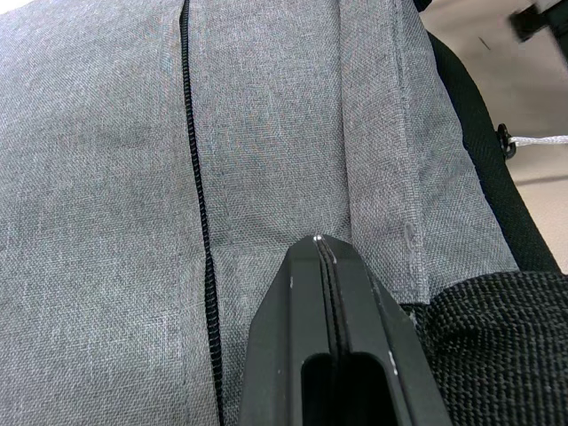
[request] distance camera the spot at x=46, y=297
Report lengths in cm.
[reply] 10.1 cm
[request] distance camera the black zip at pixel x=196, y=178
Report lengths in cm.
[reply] 11.1 cm
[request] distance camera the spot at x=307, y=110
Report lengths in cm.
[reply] 11.5 cm
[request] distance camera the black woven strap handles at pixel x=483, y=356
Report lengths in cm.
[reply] 7.2 cm
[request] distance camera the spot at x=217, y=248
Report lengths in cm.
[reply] 10.2 cm
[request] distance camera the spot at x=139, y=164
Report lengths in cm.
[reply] 11.5 cm
